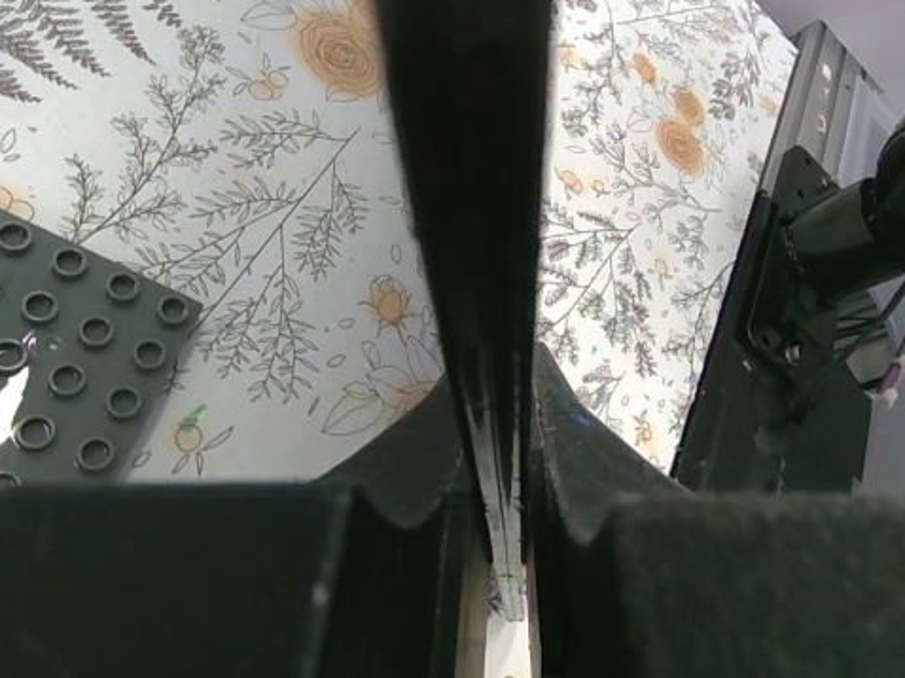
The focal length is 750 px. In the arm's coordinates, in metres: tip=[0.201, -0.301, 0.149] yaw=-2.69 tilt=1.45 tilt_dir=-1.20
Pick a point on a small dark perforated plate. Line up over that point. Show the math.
Small dark perforated plate: pixel (21, 302)
Going straight down, the gripper lands at: (284, 493)
Error right in the image ≈ -0.088 m
Error up in the image ≈ 0.036 m
Image right, in the arm's axes = (cos(yaw), sin(yaw)) = (cos(-2.69), sin(-2.69)) = (-0.900, -0.436)
Image up, in the arm's axes = (-sin(yaw), cos(yaw)) = (0.436, -0.900)
Move = error right × image right + error up × image up = -0.088 × (-0.900, -0.436) + 0.036 × (0.436, -0.900) = (0.095, 0.006) m
Goal = tip + move = (0.201, -0.301) + (0.095, 0.006) = (0.296, -0.295) m
Length of the move = √(0.095² + 0.006²) = 0.095 m
Already lined up (within 0.02 m)? 0.095 ≥ 0.02, so no
